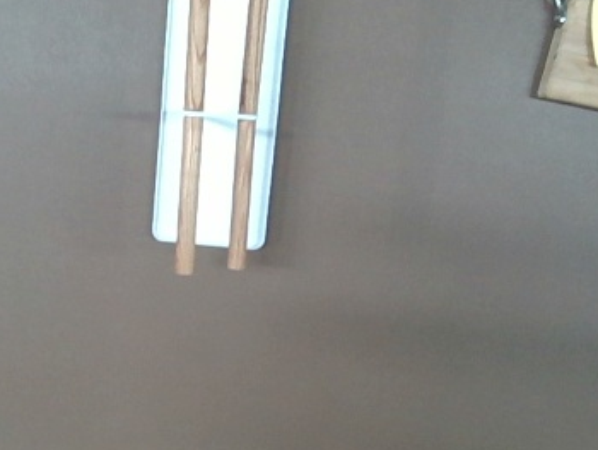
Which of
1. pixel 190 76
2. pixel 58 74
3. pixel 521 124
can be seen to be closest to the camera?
pixel 190 76

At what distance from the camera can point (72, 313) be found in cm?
62.2

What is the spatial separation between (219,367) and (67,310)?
159 mm

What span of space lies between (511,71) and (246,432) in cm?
42.2

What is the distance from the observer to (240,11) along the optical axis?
23.13 inches

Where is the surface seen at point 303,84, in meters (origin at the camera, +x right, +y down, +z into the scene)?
(0.002, -0.126, 0.609)

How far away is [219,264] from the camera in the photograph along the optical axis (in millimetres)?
628

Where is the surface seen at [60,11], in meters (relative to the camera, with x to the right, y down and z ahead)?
(-0.214, -0.192, 0.578)

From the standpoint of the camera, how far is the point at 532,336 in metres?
0.667

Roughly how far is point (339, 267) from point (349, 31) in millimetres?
215

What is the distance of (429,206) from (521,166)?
0.296 feet

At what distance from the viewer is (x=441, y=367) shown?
2.177ft

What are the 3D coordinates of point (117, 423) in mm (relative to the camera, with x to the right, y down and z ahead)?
(-183, 200, 644)

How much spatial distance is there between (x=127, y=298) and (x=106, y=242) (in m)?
0.058

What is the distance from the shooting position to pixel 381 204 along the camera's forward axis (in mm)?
633

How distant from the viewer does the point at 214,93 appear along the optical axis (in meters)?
0.578

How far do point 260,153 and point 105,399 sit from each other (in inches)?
11.36

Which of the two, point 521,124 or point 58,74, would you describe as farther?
point 521,124

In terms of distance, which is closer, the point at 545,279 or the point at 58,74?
the point at 58,74

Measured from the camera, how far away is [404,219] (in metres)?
0.637

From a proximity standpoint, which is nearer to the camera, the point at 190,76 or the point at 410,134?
the point at 190,76

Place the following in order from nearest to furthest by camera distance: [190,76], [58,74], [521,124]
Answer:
[190,76], [58,74], [521,124]

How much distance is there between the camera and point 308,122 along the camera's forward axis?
61.5 centimetres
